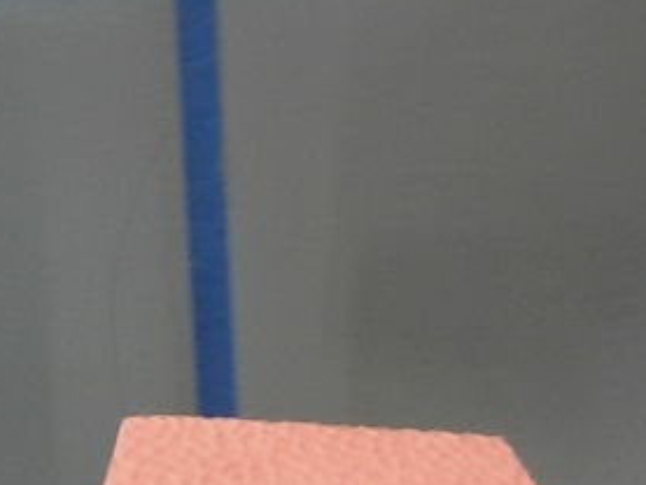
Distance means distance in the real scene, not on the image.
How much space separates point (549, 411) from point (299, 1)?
4.46 inches

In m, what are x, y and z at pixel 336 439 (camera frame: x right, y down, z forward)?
(0.002, 0.030, 0.165)

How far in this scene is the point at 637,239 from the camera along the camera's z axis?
0.259m

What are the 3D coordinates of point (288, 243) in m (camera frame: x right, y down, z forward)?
(-0.008, 0.000, 0.259)

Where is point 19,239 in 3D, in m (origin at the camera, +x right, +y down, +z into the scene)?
(-0.074, -0.001, 0.259)

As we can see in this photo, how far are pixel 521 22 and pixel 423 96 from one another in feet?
0.091

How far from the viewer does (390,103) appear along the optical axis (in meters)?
0.258

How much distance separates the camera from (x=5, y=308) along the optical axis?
0.260 metres

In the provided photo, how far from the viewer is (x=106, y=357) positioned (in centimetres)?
26.0

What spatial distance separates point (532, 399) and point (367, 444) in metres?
0.106

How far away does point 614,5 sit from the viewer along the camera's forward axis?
25.7 centimetres

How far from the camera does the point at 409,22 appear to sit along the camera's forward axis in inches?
10.13

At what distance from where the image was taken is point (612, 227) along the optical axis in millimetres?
259

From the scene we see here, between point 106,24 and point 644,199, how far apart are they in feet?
0.436

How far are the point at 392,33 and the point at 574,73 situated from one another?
0.043m

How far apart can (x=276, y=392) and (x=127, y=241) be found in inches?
2.02

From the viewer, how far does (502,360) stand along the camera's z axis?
260 mm

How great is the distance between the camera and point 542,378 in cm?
26.0
